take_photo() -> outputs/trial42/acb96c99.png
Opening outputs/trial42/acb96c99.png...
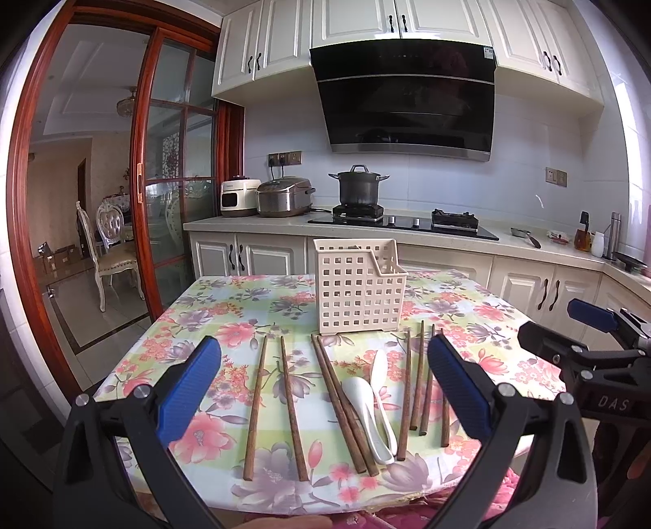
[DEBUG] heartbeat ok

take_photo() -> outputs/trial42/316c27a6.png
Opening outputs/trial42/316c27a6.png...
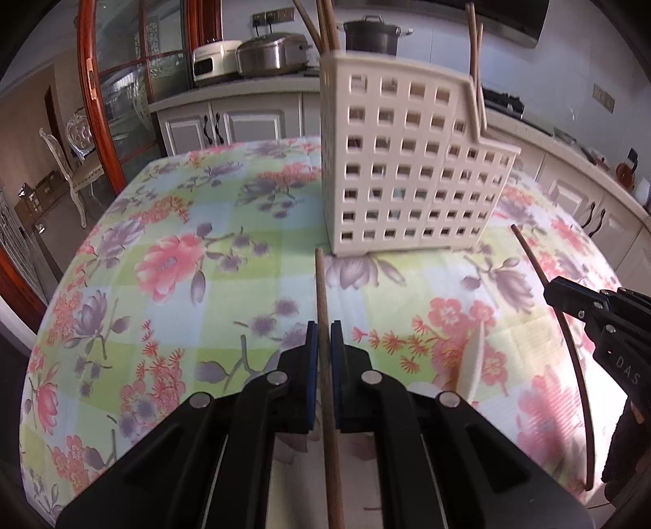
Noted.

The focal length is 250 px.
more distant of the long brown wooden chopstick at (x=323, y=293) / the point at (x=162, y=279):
The point at (x=162, y=279)
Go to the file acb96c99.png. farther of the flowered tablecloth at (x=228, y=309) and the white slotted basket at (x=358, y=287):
The flowered tablecloth
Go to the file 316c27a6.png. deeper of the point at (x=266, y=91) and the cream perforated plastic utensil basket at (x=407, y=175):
The point at (x=266, y=91)
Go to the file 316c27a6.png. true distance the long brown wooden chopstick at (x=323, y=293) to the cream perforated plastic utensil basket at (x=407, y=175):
3.7 inches
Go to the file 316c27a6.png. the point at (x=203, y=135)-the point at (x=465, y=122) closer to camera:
The point at (x=465, y=122)
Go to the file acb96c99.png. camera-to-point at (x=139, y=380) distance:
10.5 inches
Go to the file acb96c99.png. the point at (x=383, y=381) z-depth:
11.8 inches
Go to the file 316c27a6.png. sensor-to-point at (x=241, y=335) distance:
6.1 inches
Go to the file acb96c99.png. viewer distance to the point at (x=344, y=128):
48.4 inches
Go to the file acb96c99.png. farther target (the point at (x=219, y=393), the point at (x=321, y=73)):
The point at (x=321, y=73)
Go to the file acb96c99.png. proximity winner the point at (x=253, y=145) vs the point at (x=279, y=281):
The point at (x=279, y=281)
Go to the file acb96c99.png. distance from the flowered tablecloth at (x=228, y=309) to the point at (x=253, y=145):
60.8 inches
